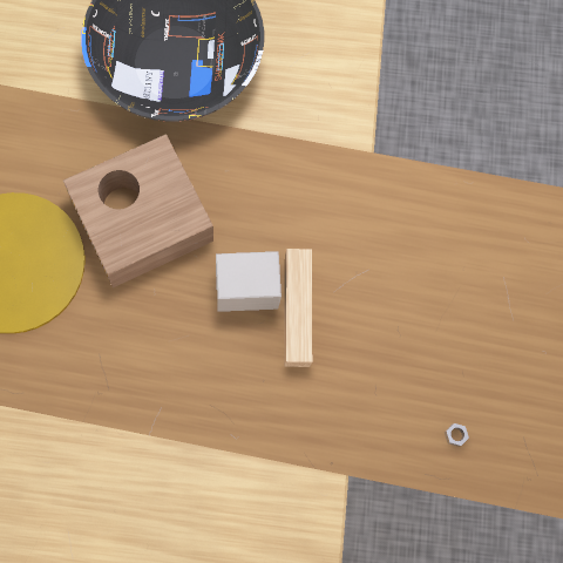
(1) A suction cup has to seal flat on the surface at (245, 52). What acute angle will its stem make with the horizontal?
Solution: About 40 deg
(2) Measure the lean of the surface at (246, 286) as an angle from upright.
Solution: About 90 deg
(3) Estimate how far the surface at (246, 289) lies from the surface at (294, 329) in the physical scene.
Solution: About 4.2 centimetres
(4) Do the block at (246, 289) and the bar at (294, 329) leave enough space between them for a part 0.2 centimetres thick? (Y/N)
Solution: Y
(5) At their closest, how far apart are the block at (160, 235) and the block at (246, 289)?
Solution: About 1.8 centimetres
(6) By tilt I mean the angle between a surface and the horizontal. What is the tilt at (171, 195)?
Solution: About 0 deg
